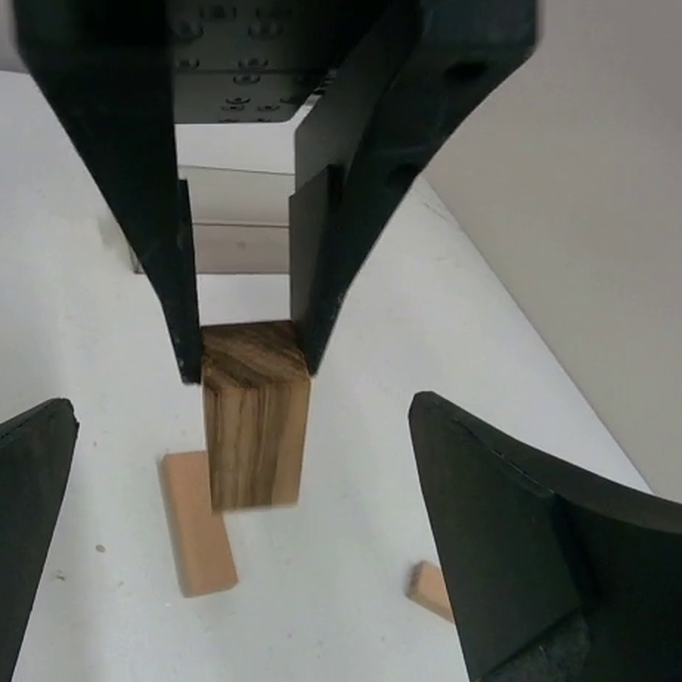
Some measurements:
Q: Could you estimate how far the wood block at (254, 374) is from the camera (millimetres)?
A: About 168 millimetres from the camera.
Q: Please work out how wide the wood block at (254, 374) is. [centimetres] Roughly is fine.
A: Approximately 3 centimetres.
